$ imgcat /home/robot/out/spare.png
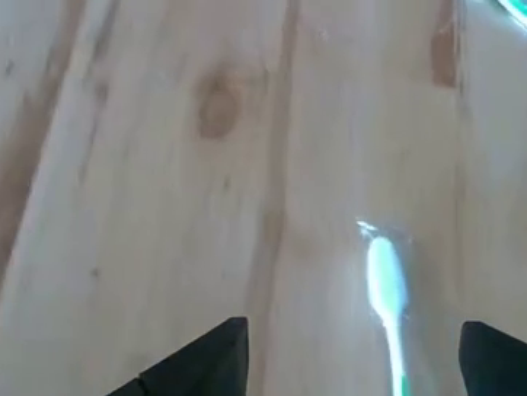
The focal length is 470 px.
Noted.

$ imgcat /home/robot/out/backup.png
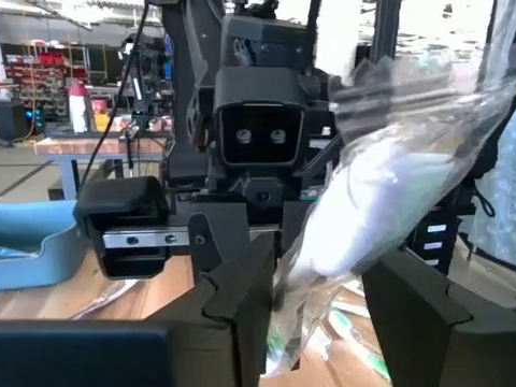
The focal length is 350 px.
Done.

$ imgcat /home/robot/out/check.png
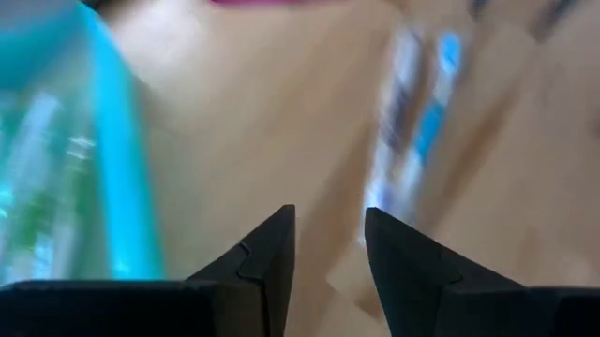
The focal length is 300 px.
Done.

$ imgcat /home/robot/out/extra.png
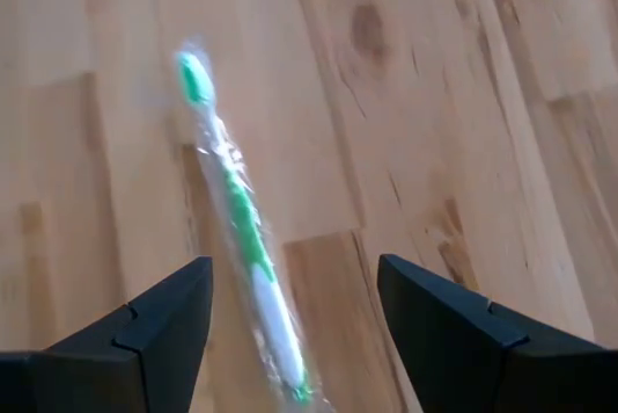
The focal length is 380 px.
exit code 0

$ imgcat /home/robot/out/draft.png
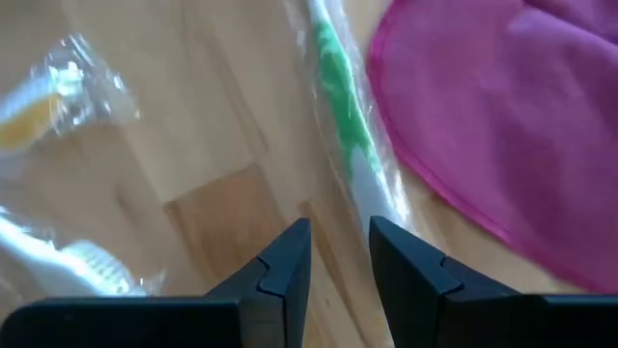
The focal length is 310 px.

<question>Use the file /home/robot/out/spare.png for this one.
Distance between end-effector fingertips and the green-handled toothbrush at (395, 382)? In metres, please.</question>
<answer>0.082</answer>
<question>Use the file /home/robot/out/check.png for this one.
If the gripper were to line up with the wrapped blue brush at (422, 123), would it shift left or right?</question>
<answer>right</answer>
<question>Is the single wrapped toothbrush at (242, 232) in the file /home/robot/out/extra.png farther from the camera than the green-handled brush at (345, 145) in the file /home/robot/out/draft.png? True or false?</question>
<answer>True</answer>
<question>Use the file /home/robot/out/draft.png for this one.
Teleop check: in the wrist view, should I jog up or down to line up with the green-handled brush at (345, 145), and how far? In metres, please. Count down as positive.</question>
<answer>-0.023</answer>
